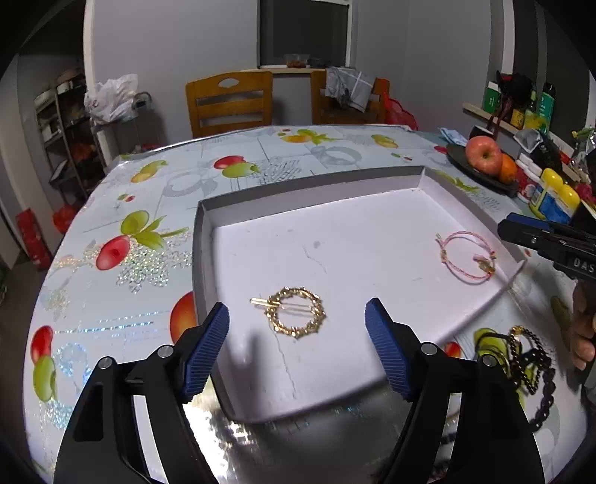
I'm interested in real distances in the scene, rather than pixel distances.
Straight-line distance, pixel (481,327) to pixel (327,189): 212 mm.
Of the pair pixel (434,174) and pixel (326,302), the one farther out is pixel (434,174).
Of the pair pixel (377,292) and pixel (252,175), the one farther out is pixel (252,175).
